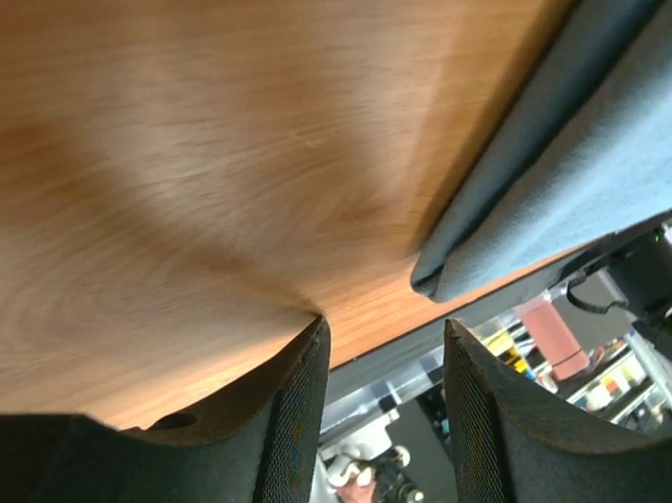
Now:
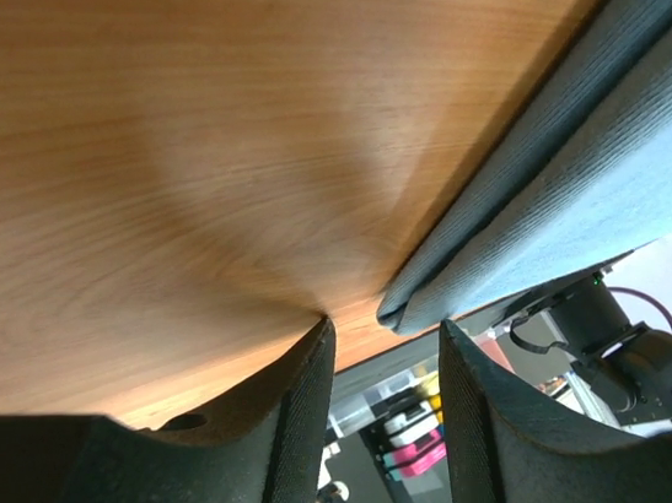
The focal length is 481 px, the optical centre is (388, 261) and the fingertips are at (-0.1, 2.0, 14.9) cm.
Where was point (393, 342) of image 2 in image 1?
[441, 311]
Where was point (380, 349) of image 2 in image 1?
[427, 318]
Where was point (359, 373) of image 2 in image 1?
[412, 341]
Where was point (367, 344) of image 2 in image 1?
[410, 315]
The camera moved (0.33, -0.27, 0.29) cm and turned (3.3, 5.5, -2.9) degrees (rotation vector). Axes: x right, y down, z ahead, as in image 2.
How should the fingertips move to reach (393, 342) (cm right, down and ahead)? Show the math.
Same point in image 1: (441, 311)
Lens distortion: small
Corrected for the turn = (441, 311) rotated by (-3.3, -5.5, 2.9) degrees = (392, 340)
Disparity in y = 340 - 342 = -2 px, too small to triangulate
Depth ≈ 27.8 cm
Right of the camera = (x - centre x) · depth / focal length = (393 - 388) · 27.8 / 481 = 0.3 cm
Down from the camera = (y - centre y) · depth / focal length = (342 - 261) · 27.8 / 481 = 4.7 cm
Offset = (right, down, depth) - fingertips = (0.3, 4.7, 27.8) - (-0.1, 2.0, 14.9) = (0.4, 2.7, 12.9) cm
Between the fingers? no
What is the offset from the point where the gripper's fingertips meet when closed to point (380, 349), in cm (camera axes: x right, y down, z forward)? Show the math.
Same point in image 1: (427, 318)
Lens distortion: small
Corrected for the turn = (427, 318) rotated by (-3.3, -5.5, 2.9) degrees = (377, 347)
Disparity in x = 377 - 380 = -3 px, too small to triangulate
Depth ≈ 27.6 cm
Right of the camera = (x - centre x) · depth / focal length = (380 - 388) · 27.6 / 481 = -0.5 cm
Down from the camera = (y - centre y) · depth / focal length = (349 - 261) · 27.6 / 481 = 5.0 cm
Offset = (right, down, depth) - fingertips = (-0.5, 5.0, 27.6) - (-0.1, 2.0, 14.9) = (-0.4, 3.0, 12.7) cm
Between the fingers? no
